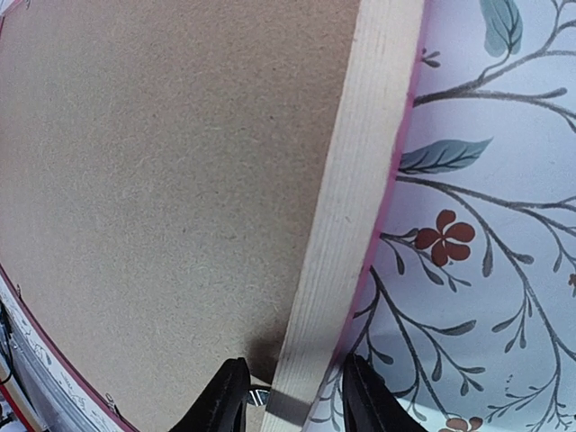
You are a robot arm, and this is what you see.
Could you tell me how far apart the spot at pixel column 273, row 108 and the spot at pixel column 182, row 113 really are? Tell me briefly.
About 3.6 centimeters, straight-line.
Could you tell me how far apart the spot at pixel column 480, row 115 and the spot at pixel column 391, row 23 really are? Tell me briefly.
About 3.3 centimeters, straight-line.
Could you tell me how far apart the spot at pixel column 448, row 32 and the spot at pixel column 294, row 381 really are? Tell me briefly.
About 11.6 centimeters, straight-line.
